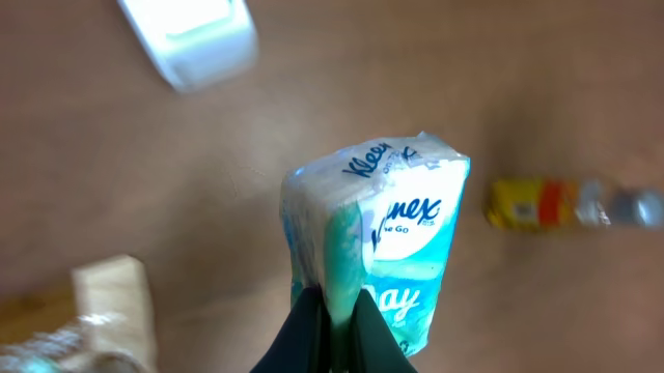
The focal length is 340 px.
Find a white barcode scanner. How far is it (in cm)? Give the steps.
Position in the image: (197, 32)
Endpoints: (143, 46), (256, 46)
Span in pixels = 256 - 143 = 113 px
Physical span ≈ 9.7 cm
Distance = focal length × physical span / span in pixels = 340 × 9.7 / 113 = 29.2 cm
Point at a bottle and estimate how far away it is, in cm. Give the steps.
Position in the image: (533, 205)
Endpoints: (574, 181), (574, 225)
Span in pixels = 225 - 181 = 44 px
Physical span ≈ 4.4 cm
Distance = focal length × physical span / span in pixels = 340 × 4.4 / 44 = 34.0 cm
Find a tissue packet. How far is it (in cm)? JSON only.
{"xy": [371, 198], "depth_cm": 7.8}
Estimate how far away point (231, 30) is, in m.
0.288
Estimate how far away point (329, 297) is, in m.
0.079
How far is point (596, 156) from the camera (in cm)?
46.8
